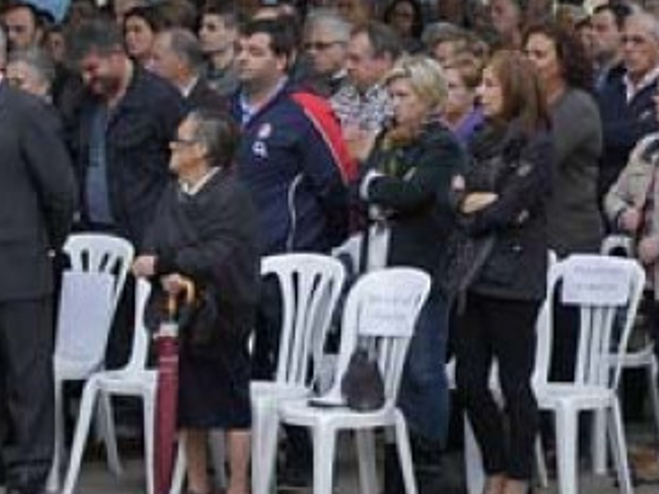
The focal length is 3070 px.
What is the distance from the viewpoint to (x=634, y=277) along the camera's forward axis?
11.3 m

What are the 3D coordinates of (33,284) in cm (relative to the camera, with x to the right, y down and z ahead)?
(-113, 14, 1179)

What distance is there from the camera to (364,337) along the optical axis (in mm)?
10850

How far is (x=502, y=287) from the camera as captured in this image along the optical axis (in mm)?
10697

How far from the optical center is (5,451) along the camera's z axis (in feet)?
40.2

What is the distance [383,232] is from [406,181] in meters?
0.61

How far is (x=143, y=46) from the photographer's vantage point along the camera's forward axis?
14.4m

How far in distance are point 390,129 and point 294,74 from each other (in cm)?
198

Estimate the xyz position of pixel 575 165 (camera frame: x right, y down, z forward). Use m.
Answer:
(0.91, -0.30, 11.34)

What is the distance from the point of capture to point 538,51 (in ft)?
38.6

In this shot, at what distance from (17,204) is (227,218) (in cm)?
118

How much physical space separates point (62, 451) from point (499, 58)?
2.94 metres

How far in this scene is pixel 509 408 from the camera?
10.9m

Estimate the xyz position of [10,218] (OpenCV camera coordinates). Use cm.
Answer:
(-122, -11, 1175)

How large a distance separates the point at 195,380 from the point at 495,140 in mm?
1404

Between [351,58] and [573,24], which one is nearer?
[351,58]

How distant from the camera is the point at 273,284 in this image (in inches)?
471

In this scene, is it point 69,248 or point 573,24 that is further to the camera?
point 573,24

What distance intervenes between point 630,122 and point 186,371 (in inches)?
114

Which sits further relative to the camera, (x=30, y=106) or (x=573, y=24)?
(x=573, y=24)

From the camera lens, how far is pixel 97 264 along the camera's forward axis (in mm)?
12330
